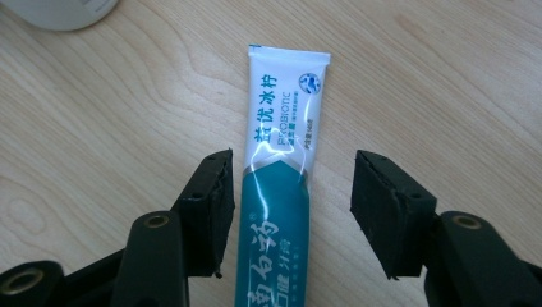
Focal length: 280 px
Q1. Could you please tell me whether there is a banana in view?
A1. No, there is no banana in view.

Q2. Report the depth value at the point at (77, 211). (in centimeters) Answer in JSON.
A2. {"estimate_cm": 14.7}

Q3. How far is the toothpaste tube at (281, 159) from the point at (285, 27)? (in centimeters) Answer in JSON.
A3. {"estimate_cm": 8.6}

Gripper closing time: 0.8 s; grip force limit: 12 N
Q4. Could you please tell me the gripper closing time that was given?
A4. The gripper closing time is 0.8 s.

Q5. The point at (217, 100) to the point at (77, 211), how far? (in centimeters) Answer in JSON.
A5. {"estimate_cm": 9.6}

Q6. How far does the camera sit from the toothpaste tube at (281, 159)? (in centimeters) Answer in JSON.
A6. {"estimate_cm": 13.6}

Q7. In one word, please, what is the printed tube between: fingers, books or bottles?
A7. Fingers

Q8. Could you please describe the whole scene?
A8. A white and teal tube with printed lettering lies on a light wood-grain surface. The two black jaws of a gripper are open on either side of it. Part of a white rounded object is visible at the top left edge.

